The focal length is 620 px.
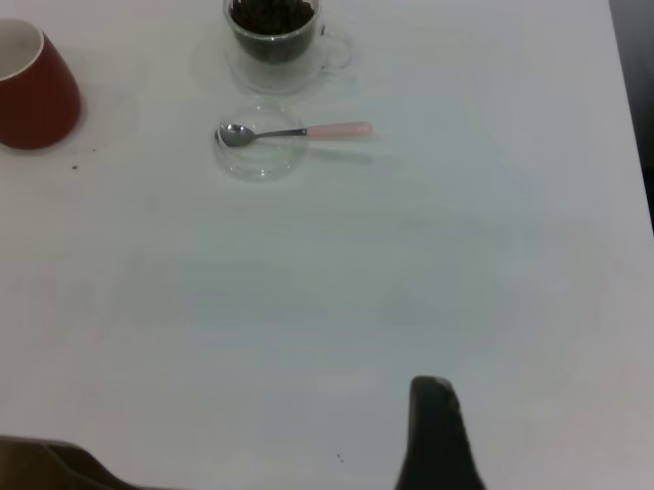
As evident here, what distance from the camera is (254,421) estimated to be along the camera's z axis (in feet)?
1.517

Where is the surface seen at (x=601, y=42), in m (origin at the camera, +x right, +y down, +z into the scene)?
(0.288, -0.215, 0.645)

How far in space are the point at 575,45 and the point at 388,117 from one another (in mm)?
218

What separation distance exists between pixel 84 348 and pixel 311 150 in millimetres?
261

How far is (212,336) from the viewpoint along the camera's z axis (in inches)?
19.44

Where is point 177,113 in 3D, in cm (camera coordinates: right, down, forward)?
(-13.9, -13.2, 60.0)

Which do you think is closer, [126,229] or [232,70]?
[126,229]

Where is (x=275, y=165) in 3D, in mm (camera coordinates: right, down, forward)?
(-43, -78, 571)

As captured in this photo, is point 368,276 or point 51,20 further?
point 51,20

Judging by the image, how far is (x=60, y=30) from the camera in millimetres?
653

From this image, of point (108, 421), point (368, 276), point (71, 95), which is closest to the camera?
point (108, 421)

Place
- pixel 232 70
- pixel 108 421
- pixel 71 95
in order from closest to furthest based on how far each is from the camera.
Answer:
pixel 108 421 → pixel 71 95 → pixel 232 70

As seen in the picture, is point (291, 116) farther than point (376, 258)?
Yes

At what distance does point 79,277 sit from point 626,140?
19.92 inches

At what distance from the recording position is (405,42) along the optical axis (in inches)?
25.42

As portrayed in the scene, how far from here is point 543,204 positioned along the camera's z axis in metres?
0.552

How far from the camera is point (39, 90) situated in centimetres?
52.7

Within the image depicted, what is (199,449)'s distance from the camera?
1.486 ft

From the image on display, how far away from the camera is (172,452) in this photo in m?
0.452

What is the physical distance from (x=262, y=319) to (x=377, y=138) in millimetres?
209

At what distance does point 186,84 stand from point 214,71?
0.100 ft

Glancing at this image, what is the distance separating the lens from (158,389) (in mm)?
474

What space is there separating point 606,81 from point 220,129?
1.254 feet
